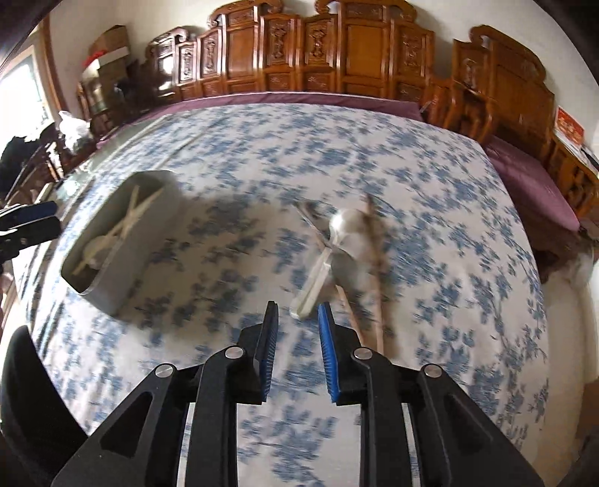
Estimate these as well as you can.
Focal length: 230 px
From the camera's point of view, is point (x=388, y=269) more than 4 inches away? yes
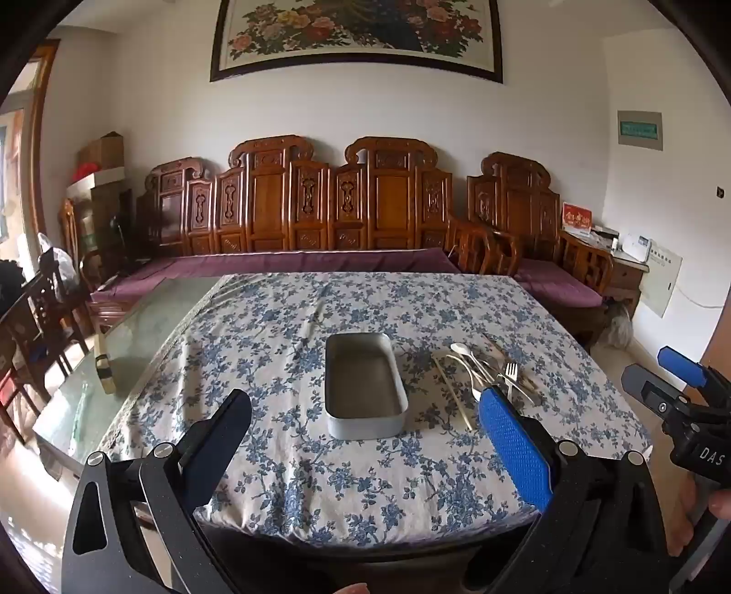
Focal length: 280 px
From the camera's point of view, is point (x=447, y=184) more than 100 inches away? no
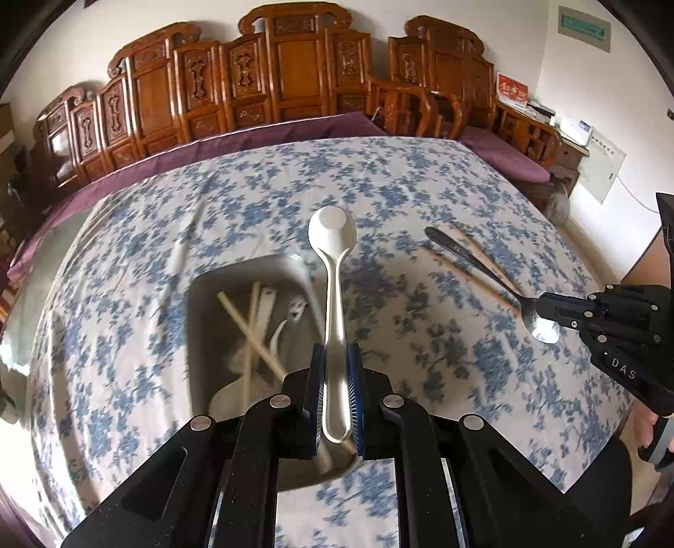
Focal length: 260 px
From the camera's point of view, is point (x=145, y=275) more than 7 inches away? yes
